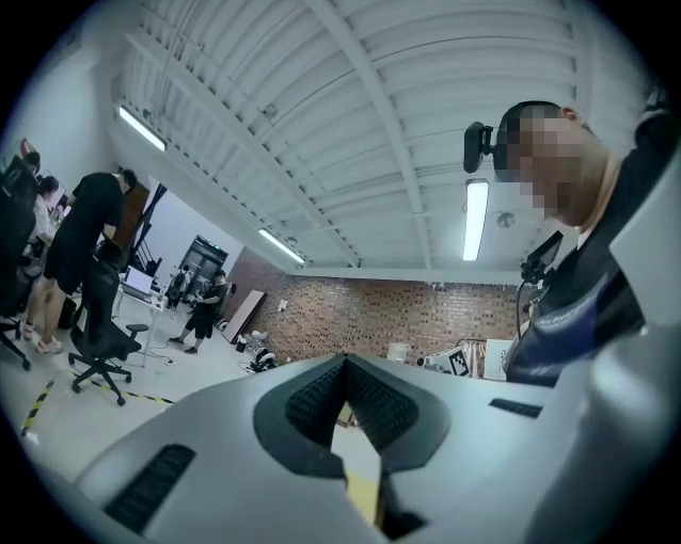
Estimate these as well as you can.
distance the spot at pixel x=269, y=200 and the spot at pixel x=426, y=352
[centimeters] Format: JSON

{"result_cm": 355.4}

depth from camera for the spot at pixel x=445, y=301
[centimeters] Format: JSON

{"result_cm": 226.4}

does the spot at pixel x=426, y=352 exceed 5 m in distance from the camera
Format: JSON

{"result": false}

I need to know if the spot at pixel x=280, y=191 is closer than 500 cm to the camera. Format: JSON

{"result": true}

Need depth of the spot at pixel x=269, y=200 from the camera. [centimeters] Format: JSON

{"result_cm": 257.9}

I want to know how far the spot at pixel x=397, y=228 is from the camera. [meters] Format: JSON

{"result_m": 2.330}

